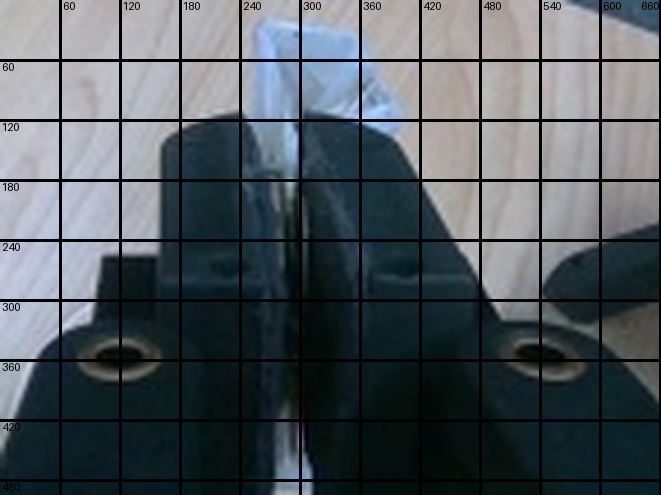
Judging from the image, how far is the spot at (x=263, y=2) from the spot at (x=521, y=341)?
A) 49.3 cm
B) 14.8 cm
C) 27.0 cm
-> C)
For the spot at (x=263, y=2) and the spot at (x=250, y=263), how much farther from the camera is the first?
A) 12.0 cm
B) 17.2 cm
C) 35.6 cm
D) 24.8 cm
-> D)
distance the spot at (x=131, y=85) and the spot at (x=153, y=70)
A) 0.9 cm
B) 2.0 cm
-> A)
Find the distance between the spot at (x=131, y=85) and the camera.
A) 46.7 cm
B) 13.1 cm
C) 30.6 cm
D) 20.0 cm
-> C)
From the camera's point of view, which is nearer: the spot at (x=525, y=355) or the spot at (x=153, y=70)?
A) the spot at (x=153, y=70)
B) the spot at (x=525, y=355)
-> B)
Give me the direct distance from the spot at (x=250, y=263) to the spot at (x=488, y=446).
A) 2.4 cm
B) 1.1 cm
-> A)
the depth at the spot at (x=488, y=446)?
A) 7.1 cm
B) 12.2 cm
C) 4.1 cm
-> A)
